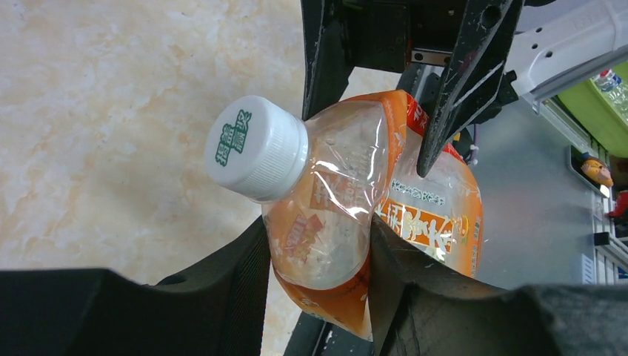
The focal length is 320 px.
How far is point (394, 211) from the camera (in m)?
0.162
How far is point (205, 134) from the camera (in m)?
0.362
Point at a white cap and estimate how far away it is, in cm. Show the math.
Pixel: (255, 147)
Edges: (212, 126), (301, 171)
Apparent size = √((301 - 212)² + (171 - 126)²) = 100 px
Actual size ≈ 3.3 cm
Depth = focal length × actual size / apparent size = 320 × 3.3 / 100 = 10.6 cm
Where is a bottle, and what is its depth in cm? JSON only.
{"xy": [310, 167], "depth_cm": 11.1}
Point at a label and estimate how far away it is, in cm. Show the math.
Pixel: (234, 133)
Edges: (225, 165), (241, 109)
Apparent size = √((241 - 225)² + (165 - 109)²) = 58 px
Actual size ≈ 1.9 cm
Depth = focal length × actual size / apparent size = 320 × 1.9 / 58 = 10.5 cm
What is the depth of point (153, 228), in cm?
31.0
